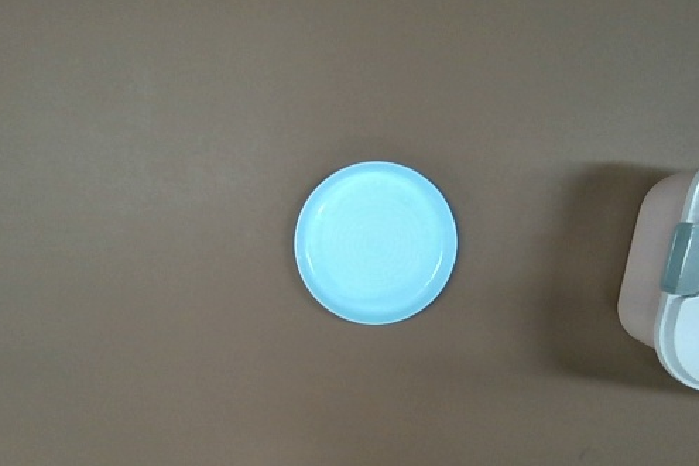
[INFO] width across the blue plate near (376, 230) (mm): 185
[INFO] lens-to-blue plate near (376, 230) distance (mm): 635
